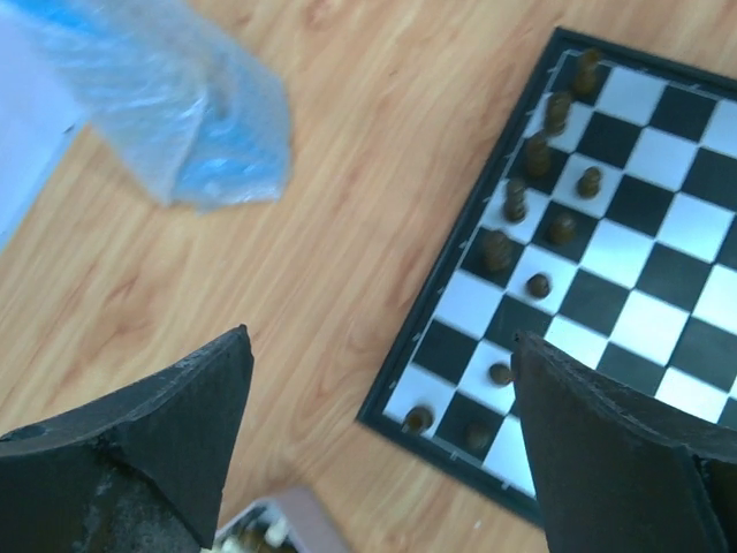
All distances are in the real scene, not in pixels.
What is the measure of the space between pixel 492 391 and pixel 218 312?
0.219m

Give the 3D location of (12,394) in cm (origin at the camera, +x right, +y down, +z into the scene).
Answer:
(-30.2, 10.0, 42.8)

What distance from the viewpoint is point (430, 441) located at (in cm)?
32.0

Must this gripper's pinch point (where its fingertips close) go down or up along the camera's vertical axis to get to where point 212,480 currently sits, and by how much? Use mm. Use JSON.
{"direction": "down", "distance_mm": 28}

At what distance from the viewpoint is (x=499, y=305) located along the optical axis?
1.071ft

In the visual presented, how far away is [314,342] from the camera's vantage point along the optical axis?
1.225 ft

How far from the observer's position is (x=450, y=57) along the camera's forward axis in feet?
1.297

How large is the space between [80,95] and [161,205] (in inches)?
5.48

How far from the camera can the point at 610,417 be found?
0.275 feet

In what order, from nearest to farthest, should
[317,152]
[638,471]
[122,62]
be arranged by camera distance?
[638,471] < [122,62] < [317,152]

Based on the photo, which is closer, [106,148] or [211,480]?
[211,480]

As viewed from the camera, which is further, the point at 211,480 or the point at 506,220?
the point at 506,220

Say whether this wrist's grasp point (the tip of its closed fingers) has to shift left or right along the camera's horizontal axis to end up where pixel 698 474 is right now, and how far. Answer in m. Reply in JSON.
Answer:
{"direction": "right", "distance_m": 0.037}

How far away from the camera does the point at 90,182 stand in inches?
17.92

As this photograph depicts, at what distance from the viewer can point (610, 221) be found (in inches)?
12.58

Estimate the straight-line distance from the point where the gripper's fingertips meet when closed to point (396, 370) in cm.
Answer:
19.1

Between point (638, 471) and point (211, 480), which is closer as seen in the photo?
point (638, 471)

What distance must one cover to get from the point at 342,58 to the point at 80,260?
0.938ft

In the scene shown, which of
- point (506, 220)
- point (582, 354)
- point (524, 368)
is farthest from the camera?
point (506, 220)

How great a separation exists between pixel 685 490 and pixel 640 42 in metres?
0.394

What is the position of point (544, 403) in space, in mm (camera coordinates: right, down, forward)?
(42, 31, 118)

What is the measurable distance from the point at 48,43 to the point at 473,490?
349mm

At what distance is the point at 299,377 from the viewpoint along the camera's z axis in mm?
371

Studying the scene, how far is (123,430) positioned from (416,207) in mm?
317

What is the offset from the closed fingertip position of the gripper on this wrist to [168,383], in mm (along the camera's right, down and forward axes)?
(-44, 2, -49)

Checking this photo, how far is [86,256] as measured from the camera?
0.439 meters

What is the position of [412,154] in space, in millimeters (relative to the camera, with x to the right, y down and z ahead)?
(35, -94, 386)
